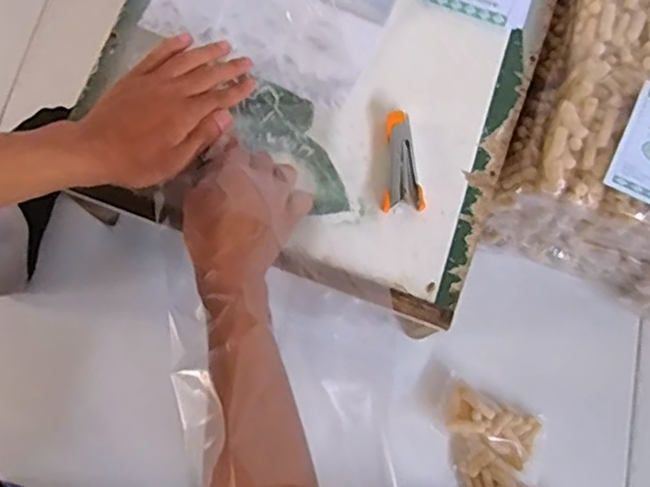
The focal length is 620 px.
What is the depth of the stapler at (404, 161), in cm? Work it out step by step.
Opposite edges: (393, 110), (393, 207)
Physical size: about 8.8 cm
Apparent size = 207 - 110 = 97 px
Distance from the camera = focal length * physical size / apparent size = 620 * 8.8 / 97 = 56.2 cm
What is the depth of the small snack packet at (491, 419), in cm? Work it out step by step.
Opposite edges: (443, 402), (534, 447)
Physical size: about 10.6 cm
Apparent size = sqrt((534 - 443)^2 + (447 - 402)^2) = 102 px
Distance from the camera = focal length * physical size / apparent size = 620 * 10.6 / 102 = 64.4 cm
